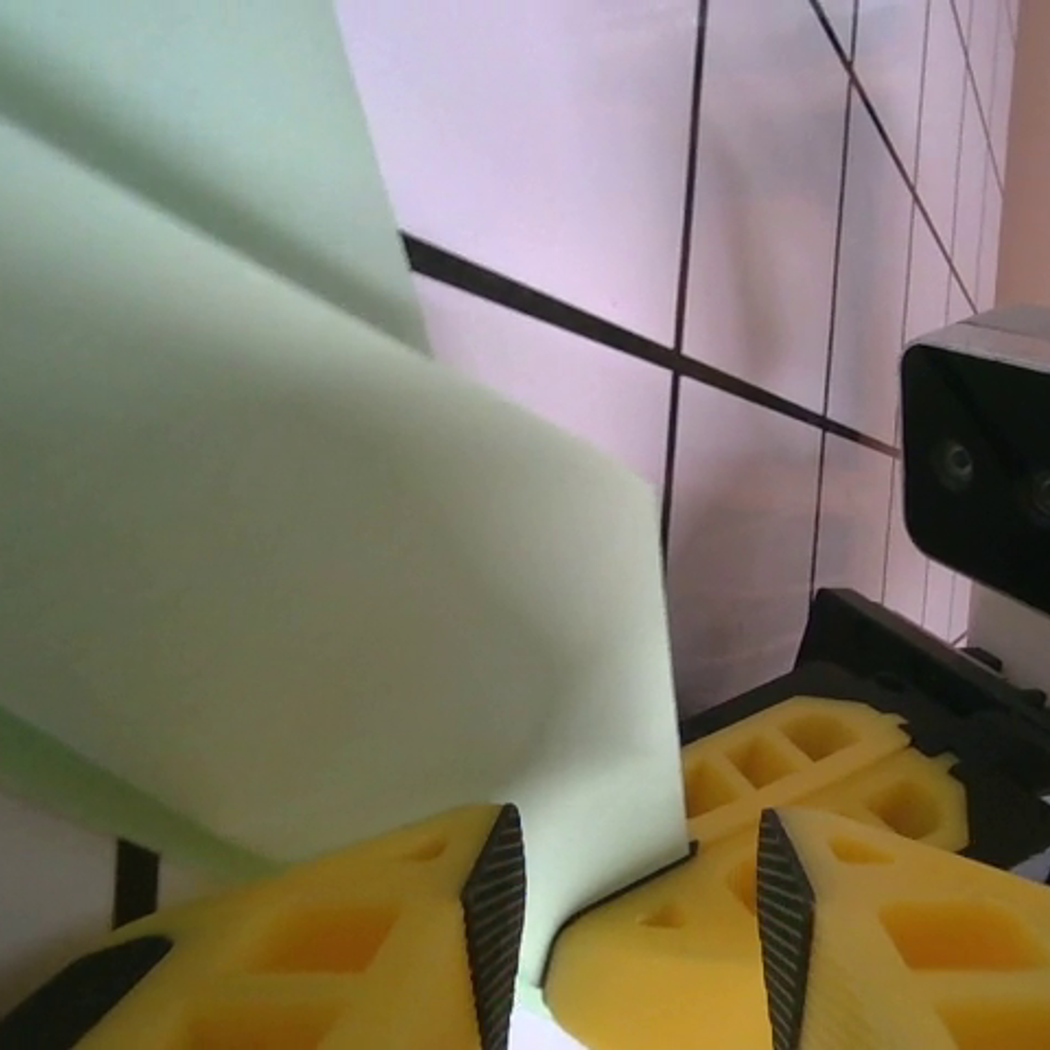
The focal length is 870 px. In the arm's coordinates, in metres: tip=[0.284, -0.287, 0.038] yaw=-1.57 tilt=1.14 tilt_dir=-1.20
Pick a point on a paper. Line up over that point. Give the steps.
Paper: pixel (263, 550)
Going straight down, the gripper lands at: (502, 811)
Error right in the image ~ -0.025 m
Error up in the image ~ 0.034 m
Image right, in the arm's axes = (cos(yaw), sin(yaw)) = (cos(-1.57), sin(-1.57)) = (0.001, -1.000)
Image up, in the arm's axes = (-sin(yaw), cos(yaw)) = (1.000, 0.001)
Move = error right * image right + error up * image up = -0.025 * (0.001, -1.000) + 0.034 * (1.000, 0.001) = (0.034, 0.025) m
Goal = tip + move = (0.284, -0.287) + (0.034, 0.025) = (0.318, -0.262) m
Length of the move = sqrt(0.034**2 + 0.025**2) = 0.042 m
Lined up before moving (within 0.02 m)? 0.042 >= 0.02, so no
